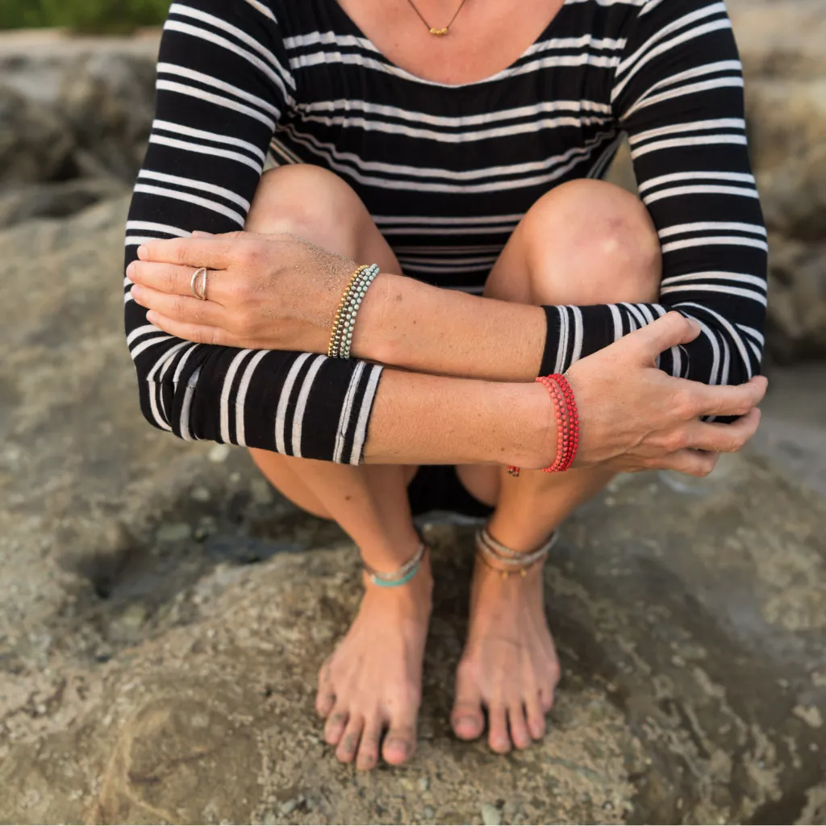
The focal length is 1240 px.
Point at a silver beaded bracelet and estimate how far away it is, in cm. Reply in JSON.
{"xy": [350, 311], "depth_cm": 86.1}
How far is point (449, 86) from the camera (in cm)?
95.8
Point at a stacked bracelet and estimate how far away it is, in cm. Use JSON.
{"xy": [562, 423], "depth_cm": 85.4}
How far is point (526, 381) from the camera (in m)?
0.890
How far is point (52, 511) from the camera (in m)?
1.200
